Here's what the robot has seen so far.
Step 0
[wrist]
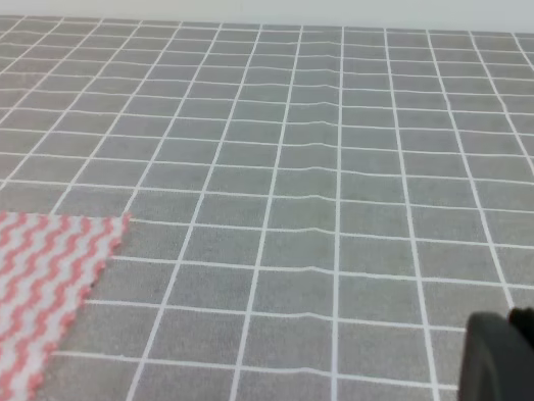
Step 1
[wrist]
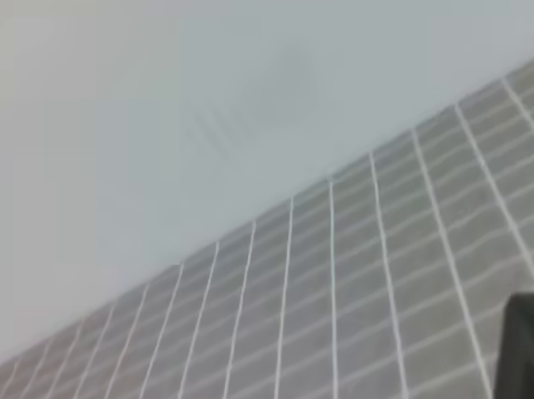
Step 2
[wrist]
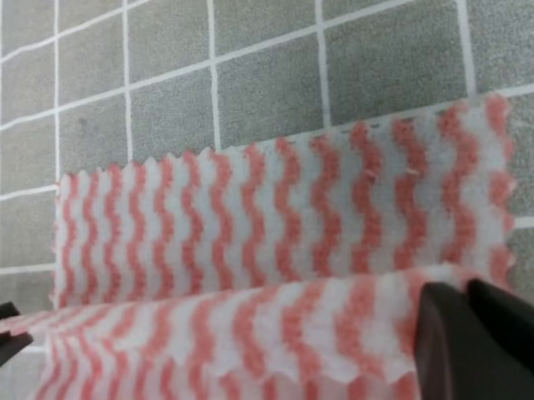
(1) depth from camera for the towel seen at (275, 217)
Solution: 18.7 centimeters
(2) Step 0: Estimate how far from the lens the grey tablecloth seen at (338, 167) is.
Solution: 46.3 centimeters
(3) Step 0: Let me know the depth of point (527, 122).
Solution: 52.4 centimeters
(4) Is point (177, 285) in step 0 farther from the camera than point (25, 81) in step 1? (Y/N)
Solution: N
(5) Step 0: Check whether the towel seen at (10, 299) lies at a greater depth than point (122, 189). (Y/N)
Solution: N
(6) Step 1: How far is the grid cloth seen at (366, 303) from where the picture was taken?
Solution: 56.1 centimeters
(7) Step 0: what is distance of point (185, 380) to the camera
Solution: 29.6 centimeters
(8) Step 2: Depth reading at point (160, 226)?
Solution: 21.3 centimeters
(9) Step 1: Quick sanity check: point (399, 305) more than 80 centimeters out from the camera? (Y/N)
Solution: N
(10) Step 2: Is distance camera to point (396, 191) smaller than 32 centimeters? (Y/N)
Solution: Y
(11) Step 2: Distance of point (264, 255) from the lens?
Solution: 18.7 centimeters
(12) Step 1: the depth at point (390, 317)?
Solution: 53.0 centimeters
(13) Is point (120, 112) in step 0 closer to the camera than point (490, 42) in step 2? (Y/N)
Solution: N
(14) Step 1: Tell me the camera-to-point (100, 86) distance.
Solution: 73.2 centimeters
